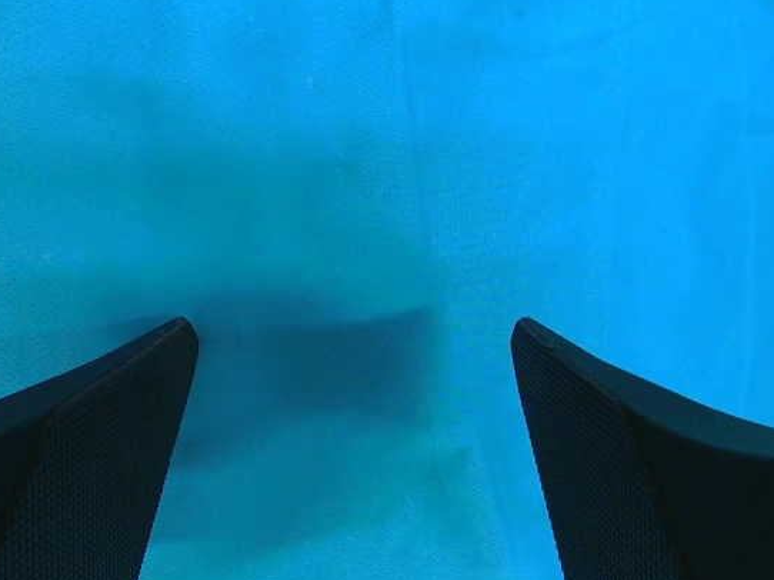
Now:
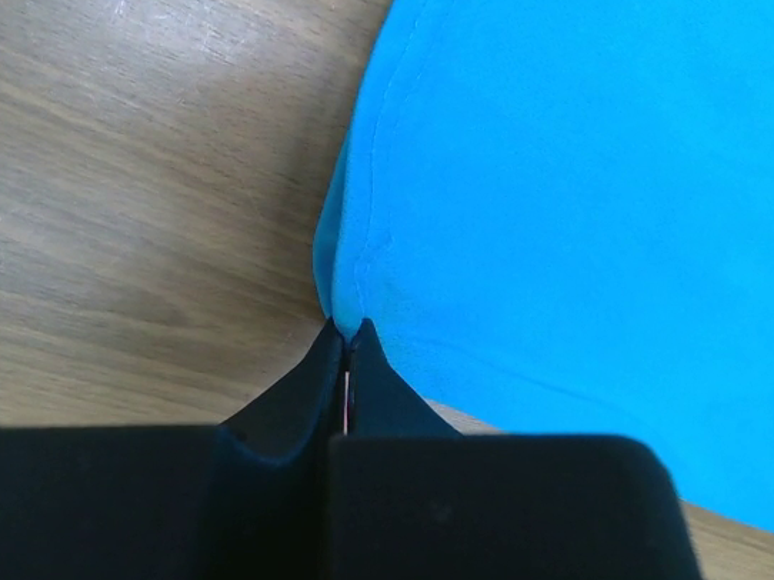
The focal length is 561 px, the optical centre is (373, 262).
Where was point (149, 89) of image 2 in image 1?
out of view
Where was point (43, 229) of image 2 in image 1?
out of view
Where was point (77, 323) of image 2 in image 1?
out of view
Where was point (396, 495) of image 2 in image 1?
on the gripper
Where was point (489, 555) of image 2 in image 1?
on the gripper
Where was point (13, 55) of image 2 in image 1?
out of view
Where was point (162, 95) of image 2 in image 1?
out of view
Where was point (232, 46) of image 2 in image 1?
out of view
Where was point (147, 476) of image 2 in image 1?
on the gripper
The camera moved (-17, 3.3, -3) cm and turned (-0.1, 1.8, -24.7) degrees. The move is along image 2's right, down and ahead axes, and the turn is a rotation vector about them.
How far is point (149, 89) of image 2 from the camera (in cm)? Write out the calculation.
Same point in image 1: out of view, so can't triangulate
Depth by eye ≈ 13.6 cm
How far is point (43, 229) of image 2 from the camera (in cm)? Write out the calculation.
Same point in image 1: out of view, so can't triangulate
Depth by eye ≈ 13.8 cm
